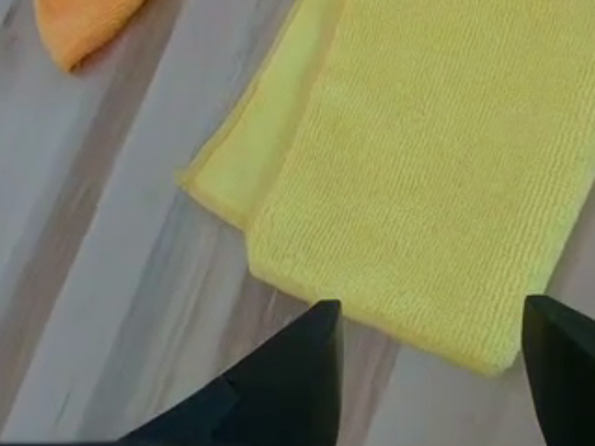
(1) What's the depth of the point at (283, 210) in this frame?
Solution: 25.7 centimetres.
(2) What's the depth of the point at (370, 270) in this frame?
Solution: 23.4 centimetres.
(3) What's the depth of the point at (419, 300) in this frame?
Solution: 22.3 centimetres.
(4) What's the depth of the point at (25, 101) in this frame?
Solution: 36.1 centimetres.
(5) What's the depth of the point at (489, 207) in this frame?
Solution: 21.8 centimetres.
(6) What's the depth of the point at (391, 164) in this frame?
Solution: 23.9 centimetres.
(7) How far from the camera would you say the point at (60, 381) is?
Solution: 30.5 centimetres from the camera.
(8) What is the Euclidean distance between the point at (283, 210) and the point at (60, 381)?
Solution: That's roughly 14.3 centimetres.
